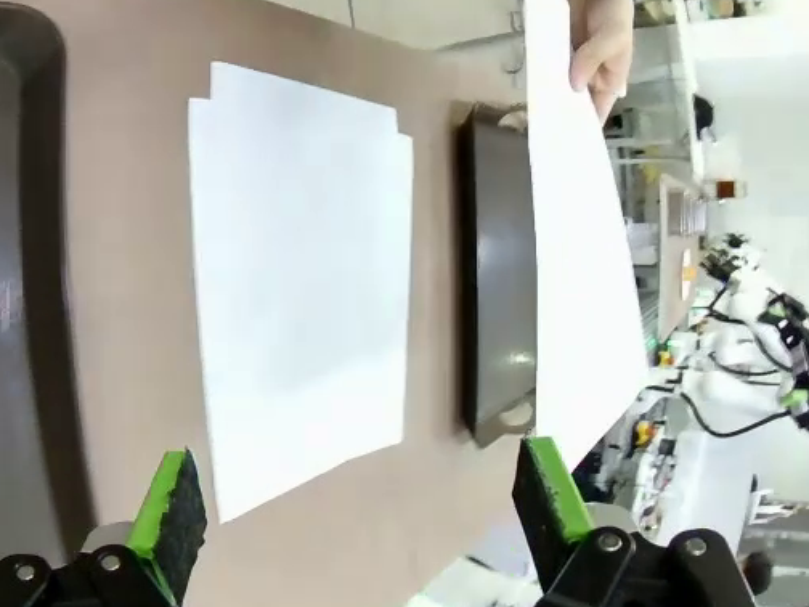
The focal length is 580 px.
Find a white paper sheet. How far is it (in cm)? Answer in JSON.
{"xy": [300, 171], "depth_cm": 43.9}
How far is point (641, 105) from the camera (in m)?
4.217
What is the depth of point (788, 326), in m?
0.493
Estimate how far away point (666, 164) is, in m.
3.763
